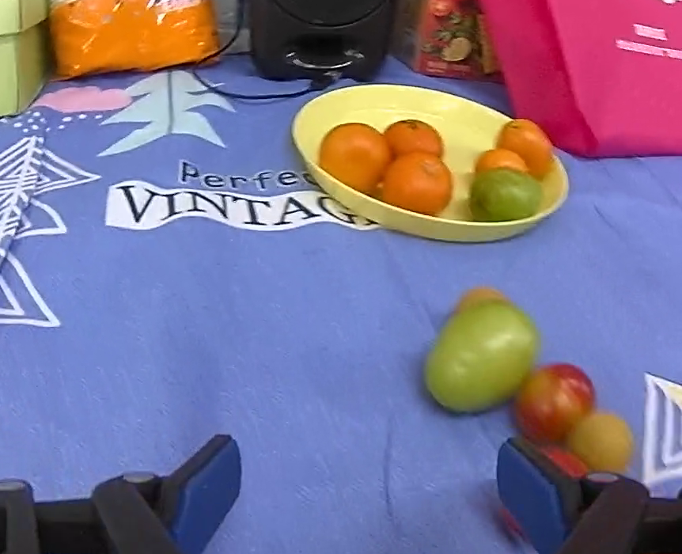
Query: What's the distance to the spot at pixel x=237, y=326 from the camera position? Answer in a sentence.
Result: I'd estimate 24.4 centimetres.
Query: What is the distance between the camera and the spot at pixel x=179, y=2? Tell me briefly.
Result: Maybe 44.8 centimetres.
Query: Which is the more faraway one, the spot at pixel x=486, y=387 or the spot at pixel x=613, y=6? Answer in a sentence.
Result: That's the spot at pixel x=613, y=6.
